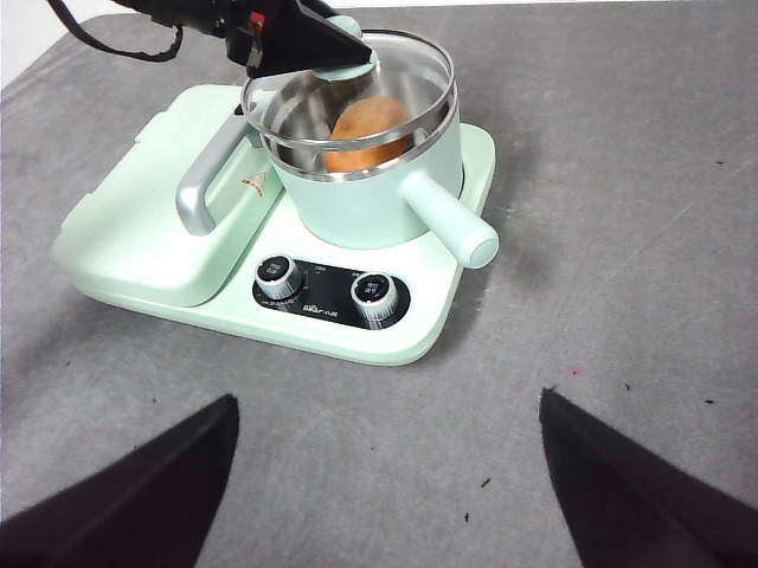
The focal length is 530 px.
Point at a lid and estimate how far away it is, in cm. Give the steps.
Location: (293, 109)
Endpoints: (243, 100), (452, 83)
Apparent size = √((452 − 243)² + (100 − 83)²) = 210 px
Physical size ≈ 15.8 cm
Distance from the camera = focal length × physical size ÷ apparent size = 530 × 15.8 ÷ 210 = 39.9 cm
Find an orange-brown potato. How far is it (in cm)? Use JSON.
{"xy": [377, 113], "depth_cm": 40.7}
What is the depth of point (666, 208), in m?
0.475
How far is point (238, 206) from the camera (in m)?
0.456
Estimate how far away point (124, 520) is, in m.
0.079
